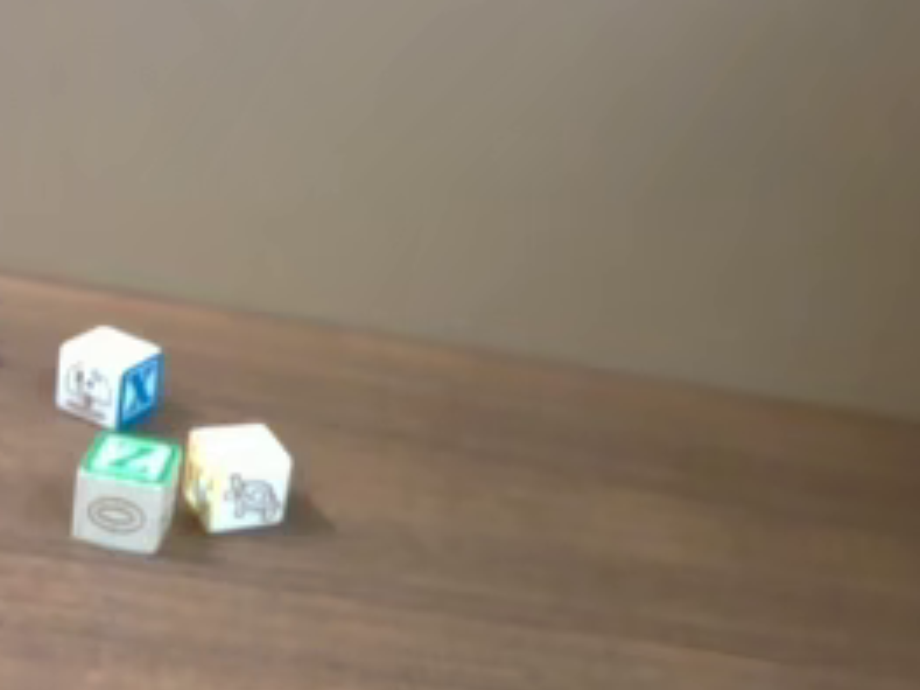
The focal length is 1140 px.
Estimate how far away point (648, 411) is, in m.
0.63
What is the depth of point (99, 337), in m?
0.48
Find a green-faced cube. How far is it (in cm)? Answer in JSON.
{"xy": [131, 467], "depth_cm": 40.3}
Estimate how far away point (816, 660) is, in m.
0.46
